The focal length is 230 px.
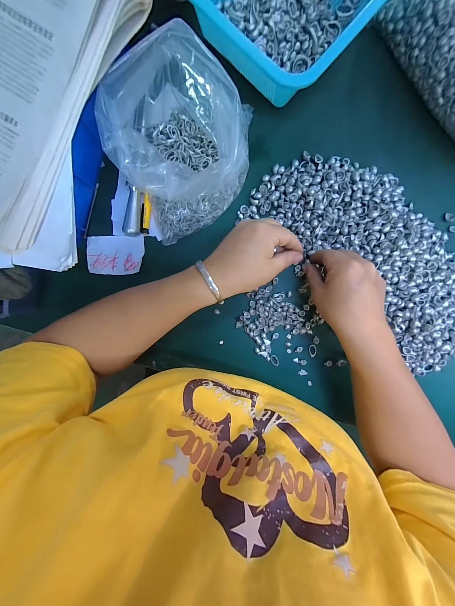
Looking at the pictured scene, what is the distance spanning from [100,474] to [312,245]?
31.5 cm

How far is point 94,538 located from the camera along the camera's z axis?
105 mm

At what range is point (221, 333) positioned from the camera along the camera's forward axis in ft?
1.053

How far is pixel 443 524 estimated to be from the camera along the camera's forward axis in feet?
0.594

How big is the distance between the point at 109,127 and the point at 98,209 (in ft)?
0.359

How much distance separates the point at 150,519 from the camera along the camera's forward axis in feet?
0.401

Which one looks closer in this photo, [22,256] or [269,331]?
[22,256]

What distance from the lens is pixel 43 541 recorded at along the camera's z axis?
0.332 ft

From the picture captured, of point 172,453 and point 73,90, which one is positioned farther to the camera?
point 73,90

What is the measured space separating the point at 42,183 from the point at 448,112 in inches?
18.21

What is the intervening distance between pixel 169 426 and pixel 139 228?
24.3 centimetres

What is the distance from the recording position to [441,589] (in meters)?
0.136

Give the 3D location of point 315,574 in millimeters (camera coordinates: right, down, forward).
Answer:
(49, 152, 126)

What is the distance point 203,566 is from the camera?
0.374 feet

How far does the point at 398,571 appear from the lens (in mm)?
129

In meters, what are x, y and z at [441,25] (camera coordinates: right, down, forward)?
(0.240, -0.312, 0.254)

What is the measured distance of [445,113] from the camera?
0.920 feet

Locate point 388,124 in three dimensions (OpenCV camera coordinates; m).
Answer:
(0.226, -0.251, 0.319)

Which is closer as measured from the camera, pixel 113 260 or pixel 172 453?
pixel 172 453

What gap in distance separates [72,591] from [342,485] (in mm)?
176

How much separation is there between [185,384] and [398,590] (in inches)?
6.96

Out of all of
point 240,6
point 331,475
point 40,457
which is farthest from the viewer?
point 240,6

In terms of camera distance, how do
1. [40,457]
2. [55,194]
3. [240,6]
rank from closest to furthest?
[40,457]
[55,194]
[240,6]
